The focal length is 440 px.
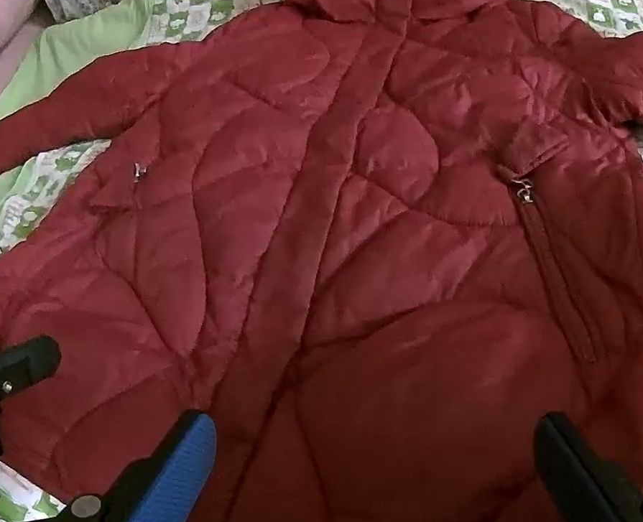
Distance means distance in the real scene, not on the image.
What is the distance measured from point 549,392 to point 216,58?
1.580 feet

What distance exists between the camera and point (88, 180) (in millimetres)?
370

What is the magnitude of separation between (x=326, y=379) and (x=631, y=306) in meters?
0.163

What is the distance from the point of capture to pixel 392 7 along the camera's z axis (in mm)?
452

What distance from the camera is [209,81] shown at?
0.449 metres

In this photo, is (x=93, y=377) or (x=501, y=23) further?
(x=501, y=23)

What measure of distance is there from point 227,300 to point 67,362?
0.112 m

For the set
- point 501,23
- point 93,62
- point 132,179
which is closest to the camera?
point 132,179

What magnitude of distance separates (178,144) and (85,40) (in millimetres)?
504

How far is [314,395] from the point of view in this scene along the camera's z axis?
0.741 feet

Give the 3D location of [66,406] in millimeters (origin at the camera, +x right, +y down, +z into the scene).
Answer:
(-155, 83, 223)

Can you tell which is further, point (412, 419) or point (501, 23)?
point (501, 23)

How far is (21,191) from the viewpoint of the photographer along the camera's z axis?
0.459 metres

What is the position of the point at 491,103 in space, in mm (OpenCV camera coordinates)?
(135, -132, 326)

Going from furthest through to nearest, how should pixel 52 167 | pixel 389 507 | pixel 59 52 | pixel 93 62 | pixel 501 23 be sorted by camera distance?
pixel 59 52 > pixel 93 62 > pixel 52 167 > pixel 501 23 > pixel 389 507

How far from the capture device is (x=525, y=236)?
0.246m

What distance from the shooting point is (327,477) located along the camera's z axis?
0.654ft

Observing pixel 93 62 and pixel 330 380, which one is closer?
pixel 330 380

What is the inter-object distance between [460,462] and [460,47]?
1.327 ft

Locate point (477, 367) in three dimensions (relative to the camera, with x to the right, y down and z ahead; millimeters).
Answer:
(74, 51, 197)

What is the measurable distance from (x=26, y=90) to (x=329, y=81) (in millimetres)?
642

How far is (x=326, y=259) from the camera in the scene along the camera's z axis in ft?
0.887

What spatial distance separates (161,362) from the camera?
0.255 meters
